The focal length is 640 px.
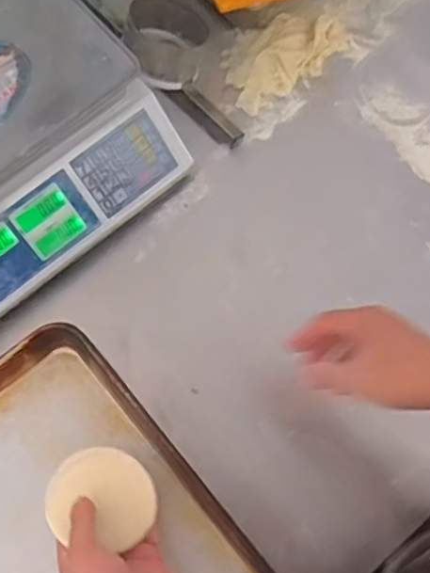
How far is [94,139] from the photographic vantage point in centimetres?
72.8

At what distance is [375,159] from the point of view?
0.816 metres

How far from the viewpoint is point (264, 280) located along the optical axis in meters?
0.772

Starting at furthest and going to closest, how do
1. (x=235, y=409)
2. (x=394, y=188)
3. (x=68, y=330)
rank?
(x=394, y=188) > (x=235, y=409) > (x=68, y=330)

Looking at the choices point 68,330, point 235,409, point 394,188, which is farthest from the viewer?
point 394,188

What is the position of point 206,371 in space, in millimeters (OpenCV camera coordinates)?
(-10, 98, 734)

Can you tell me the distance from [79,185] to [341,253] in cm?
31.5

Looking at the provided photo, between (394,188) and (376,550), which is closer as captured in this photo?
(376,550)

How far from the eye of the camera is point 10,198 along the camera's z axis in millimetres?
706

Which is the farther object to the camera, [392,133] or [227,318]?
[392,133]

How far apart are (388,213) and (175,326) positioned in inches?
11.47

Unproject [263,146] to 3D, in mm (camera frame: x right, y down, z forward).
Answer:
(63, -178, 834)

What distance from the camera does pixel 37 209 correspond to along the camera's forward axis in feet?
2.336

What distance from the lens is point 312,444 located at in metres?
0.710

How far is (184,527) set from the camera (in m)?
0.646

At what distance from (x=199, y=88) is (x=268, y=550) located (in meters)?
0.581

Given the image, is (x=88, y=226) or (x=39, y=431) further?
(x=88, y=226)

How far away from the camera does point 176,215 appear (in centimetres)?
79.4

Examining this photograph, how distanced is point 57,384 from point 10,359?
0.056m

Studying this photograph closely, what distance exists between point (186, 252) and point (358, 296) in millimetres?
213

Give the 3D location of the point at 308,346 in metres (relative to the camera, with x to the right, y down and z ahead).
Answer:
(0.083, 0.054, 0.570)

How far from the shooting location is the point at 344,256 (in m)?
0.770

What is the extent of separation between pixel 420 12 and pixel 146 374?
62.7cm
